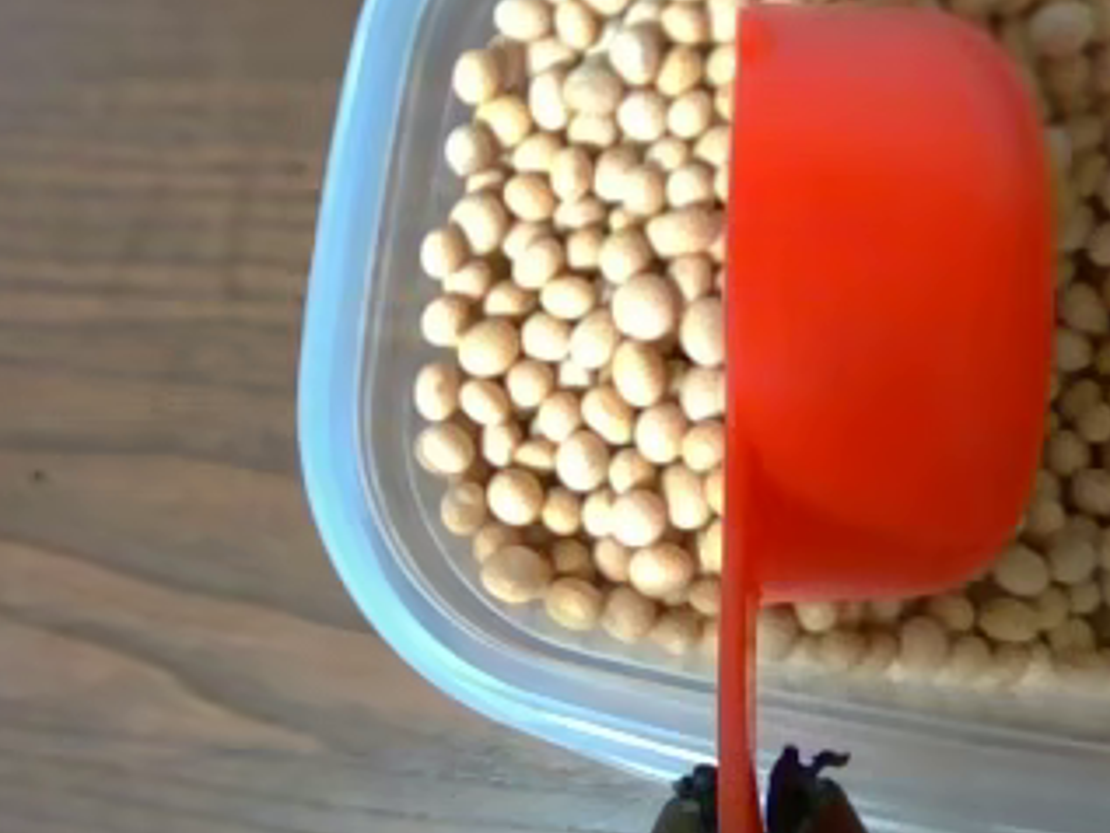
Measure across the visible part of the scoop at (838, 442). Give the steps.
Real size ≈ 2.8 cm
Opposite edges: (729, 441), (1037, 446)
Size in the image = √((1037 − 729)² + (446 − 441)²) = 308 px
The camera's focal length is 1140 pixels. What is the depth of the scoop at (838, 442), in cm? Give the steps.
Depth = focal length × real size ÷ size in the image = 1140 × 2.8 ÷ 308 = 10.4 cm
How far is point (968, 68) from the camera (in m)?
0.105
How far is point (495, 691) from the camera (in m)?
0.127
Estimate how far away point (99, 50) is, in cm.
23.2
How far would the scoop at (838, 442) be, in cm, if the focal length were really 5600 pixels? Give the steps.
Depth = focal length × real size ÷ size in the image = 5600 × 2.8 ÷ 308 = 50.9 cm
